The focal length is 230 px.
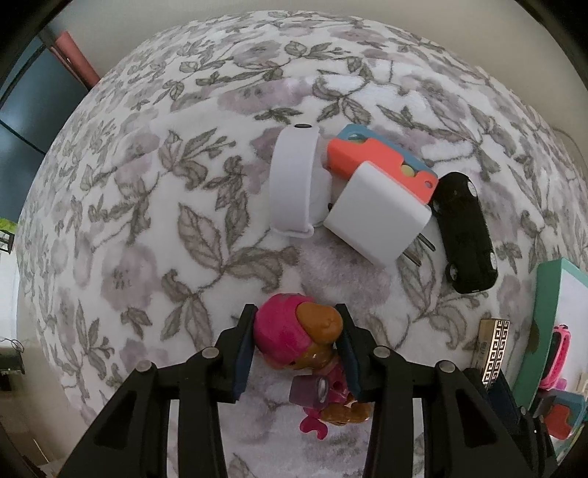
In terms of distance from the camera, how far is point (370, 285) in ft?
0.41

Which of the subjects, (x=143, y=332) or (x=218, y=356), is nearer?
(x=218, y=356)

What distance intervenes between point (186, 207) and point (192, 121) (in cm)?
8.5

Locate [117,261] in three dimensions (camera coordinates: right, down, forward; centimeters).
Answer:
(-14.8, 0.7, 14.8)

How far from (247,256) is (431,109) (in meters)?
0.20

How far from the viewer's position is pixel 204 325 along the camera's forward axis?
131 millimetres

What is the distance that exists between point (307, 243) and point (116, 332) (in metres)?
0.17

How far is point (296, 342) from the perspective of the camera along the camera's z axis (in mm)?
89

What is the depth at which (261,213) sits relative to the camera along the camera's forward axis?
14.2cm

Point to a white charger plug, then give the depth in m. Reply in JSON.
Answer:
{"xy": [375, 217], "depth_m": 0.102}

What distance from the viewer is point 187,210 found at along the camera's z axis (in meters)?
0.15

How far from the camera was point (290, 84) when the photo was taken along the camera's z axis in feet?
0.50

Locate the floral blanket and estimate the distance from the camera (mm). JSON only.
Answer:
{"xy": [147, 221], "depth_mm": 151}

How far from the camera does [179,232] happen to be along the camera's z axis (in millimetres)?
146

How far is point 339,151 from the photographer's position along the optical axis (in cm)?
12.3

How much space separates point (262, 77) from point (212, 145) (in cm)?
9.6

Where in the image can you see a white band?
(292, 182)

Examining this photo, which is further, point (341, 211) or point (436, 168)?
point (436, 168)

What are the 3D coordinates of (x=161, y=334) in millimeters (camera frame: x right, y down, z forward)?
(-92, 57, 132)

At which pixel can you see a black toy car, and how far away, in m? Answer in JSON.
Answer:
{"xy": [465, 232], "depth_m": 0.103}

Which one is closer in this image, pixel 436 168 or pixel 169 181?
pixel 436 168
